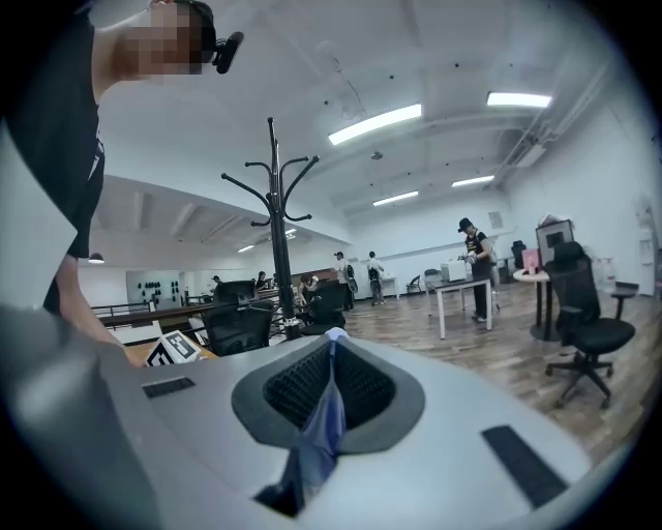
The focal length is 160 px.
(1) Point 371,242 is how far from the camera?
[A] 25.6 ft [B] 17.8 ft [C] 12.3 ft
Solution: B
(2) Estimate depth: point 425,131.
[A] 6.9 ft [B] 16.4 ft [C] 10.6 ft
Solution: A
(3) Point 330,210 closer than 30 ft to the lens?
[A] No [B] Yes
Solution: B
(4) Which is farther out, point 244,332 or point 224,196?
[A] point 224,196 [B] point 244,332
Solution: A
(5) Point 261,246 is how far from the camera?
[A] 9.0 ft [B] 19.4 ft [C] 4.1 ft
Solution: B
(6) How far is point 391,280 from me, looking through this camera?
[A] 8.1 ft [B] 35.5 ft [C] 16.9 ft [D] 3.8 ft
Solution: C
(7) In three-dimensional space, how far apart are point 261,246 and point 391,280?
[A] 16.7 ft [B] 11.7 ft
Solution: A
